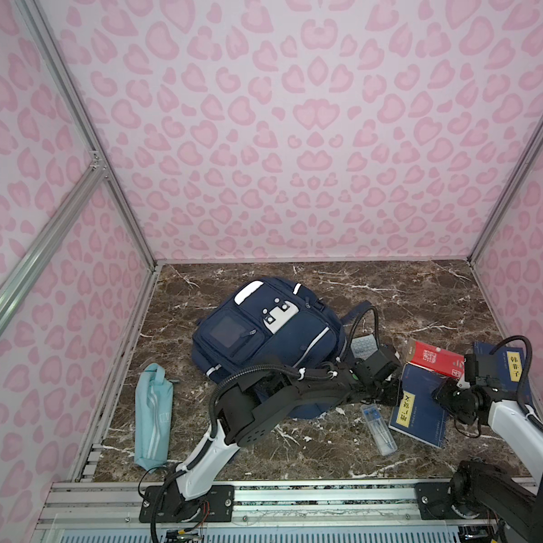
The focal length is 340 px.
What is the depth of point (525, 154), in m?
0.947
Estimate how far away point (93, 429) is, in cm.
90.8
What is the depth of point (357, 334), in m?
1.037
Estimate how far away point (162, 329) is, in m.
1.055
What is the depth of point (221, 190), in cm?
105.3
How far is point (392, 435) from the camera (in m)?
0.835
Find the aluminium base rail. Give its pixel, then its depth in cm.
(109, 512), 73.8 cm
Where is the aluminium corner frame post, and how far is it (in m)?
(102, 162), 0.932 m
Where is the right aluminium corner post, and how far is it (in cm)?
(537, 141), 90.5 cm
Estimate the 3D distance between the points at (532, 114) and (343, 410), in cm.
91.1
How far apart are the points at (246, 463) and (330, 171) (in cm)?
82.2
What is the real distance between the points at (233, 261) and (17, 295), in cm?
67.8
